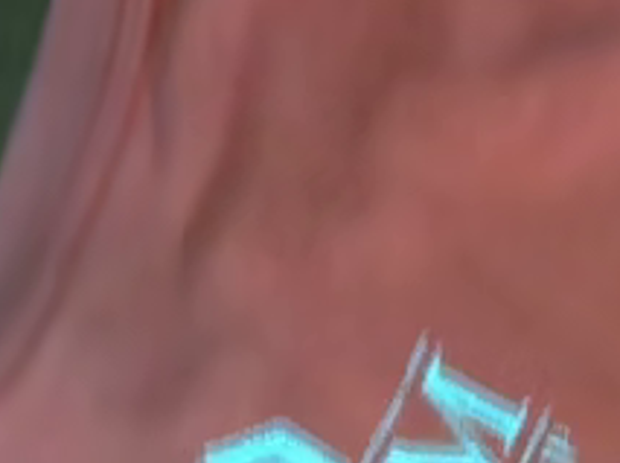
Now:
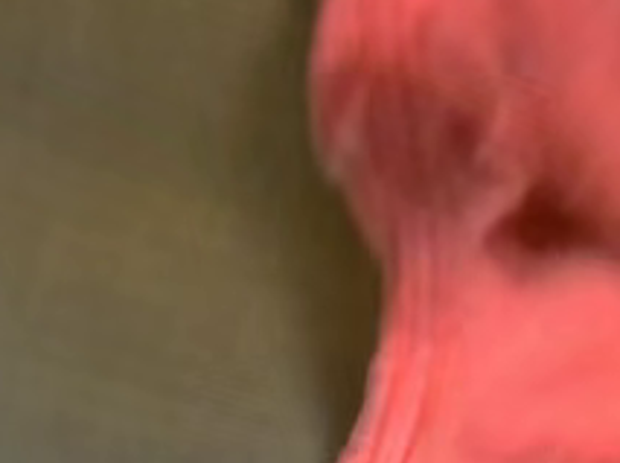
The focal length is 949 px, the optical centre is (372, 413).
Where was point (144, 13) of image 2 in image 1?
out of view
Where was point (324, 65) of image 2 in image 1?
out of view
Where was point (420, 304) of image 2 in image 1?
out of view
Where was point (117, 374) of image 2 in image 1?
out of view
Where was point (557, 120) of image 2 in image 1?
out of view
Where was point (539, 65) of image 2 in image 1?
out of view
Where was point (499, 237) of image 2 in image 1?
out of view
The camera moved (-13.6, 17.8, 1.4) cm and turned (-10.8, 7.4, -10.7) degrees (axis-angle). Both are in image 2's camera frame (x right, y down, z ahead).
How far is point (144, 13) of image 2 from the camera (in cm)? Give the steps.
Same point in image 1: out of view, so can't triangulate
Estimated depth ~ 19.2 cm
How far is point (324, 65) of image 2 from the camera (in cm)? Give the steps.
Same point in image 1: out of view, so can't triangulate
Estimated depth ~ 19.8 cm
